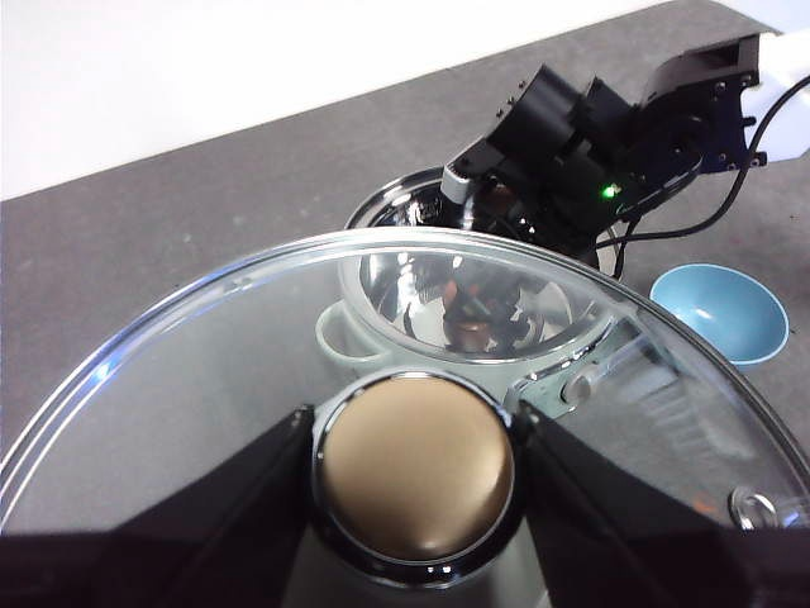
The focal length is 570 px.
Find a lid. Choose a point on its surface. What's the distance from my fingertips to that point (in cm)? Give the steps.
Where the fingertips would meet: at (413, 420), depth ~ 13.3 cm
Lid: at (255, 381), depth ~ 19.6 cm
Forward = object depth - fingertip depth = 19.6 - 13.3 = 6.3 cm
Right of the fingertips ~ -5.4 cm
Down from the fingertips ~ -0.1 cm
Distance = sqrt(forward**2 + right**2 + down**2) = sqrt(6.3**2 + (-5.4)**2 + (-0.1)**2) = 8.3 cm
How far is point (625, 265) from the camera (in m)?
0.646
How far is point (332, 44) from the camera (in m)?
0.847
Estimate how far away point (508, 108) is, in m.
0.370
